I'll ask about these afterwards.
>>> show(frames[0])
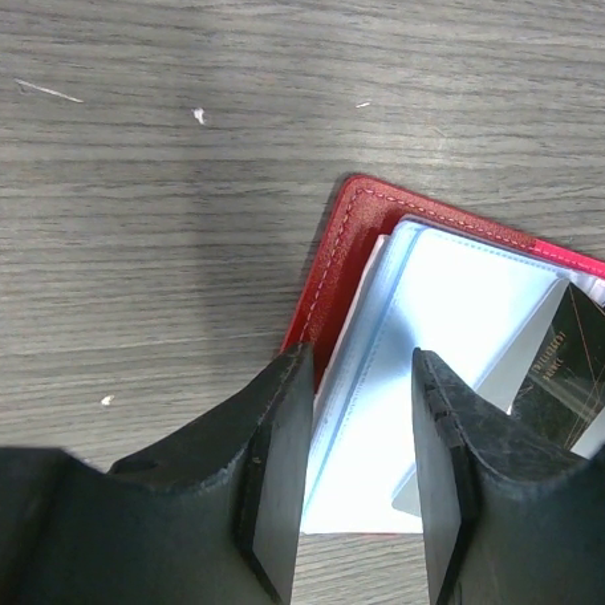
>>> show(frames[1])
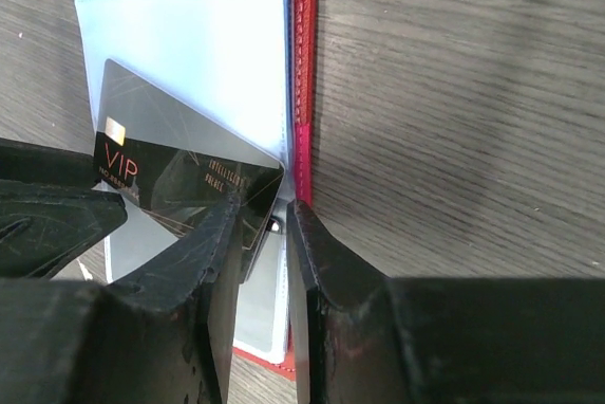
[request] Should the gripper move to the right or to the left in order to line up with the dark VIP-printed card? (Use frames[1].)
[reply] left
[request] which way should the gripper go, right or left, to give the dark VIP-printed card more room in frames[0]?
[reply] left
